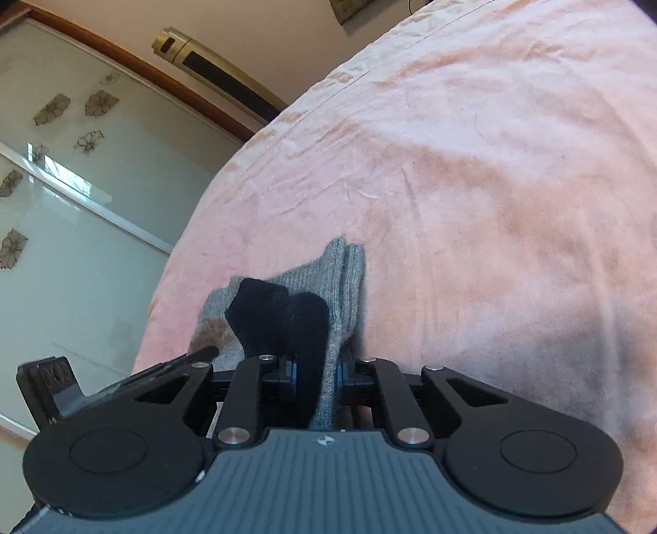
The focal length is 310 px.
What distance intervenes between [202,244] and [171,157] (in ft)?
2.83

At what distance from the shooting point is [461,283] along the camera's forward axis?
0.384 ft

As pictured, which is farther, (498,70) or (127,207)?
(127,207)

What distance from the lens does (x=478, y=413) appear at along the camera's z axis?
0.06 m

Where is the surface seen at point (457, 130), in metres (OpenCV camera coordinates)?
(0.080, -0.087, 0.156)

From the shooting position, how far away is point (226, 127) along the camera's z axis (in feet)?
4.37

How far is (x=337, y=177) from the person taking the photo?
9.54 inches

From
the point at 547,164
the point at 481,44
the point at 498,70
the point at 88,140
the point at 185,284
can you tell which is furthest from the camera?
the point at 88,140

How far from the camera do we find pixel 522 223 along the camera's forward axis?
0.10 meters

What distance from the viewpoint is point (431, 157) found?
0.539 feet

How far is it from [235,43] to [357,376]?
130.5 centimetres

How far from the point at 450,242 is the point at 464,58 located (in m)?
0.17

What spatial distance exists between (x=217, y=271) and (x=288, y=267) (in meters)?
0.17

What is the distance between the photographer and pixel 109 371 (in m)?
0.69

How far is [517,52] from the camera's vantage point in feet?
0.45

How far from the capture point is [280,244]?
266 millimetres

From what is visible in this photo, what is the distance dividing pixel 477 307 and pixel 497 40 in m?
0.21

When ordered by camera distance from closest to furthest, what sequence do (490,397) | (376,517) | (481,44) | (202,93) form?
(376,517), (490,397), (481,44), (202,93)

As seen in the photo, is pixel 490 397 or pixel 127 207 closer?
pixel 490 397

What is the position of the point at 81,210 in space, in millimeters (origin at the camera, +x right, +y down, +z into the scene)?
(-788, -208, 742)

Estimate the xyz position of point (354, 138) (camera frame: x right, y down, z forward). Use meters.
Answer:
(0.027, -0.121, 0.251)

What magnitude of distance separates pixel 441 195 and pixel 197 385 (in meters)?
0.14

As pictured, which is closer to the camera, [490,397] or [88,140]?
[490,397]
